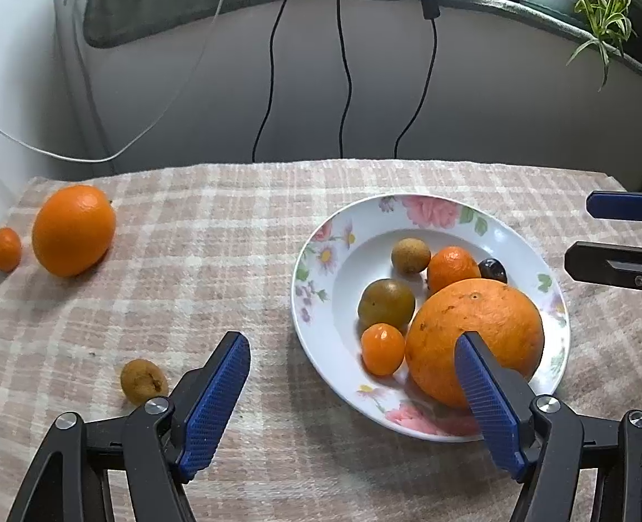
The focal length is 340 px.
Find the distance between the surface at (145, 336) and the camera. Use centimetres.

approx. 19.7 centimetres

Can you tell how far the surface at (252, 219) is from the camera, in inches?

approx. 10.7 inches

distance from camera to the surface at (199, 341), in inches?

approx. 7.8 inches

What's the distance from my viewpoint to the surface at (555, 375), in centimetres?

approx. 15.2 centimetres

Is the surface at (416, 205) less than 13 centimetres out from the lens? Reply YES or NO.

NO

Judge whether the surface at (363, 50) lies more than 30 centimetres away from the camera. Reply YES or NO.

YES

